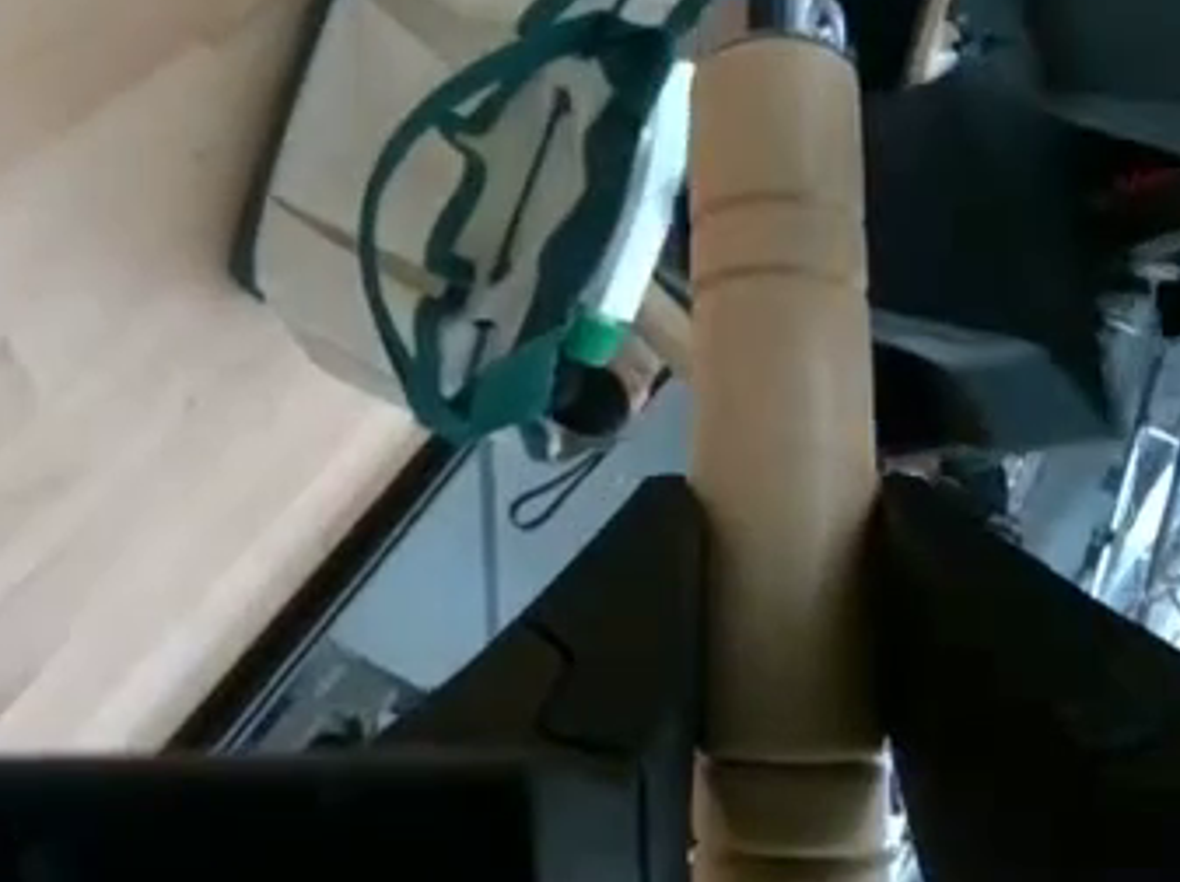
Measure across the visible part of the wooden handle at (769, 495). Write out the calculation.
Real size: about 1.5 cm
Opposite edges: (702, 496), (873, 494)
Size in pixels = sqrt((873 - 702)^2 + (496 - 494)^2) = 171 px
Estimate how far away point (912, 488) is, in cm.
10.1
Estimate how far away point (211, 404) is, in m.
0.43
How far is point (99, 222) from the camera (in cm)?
34.7
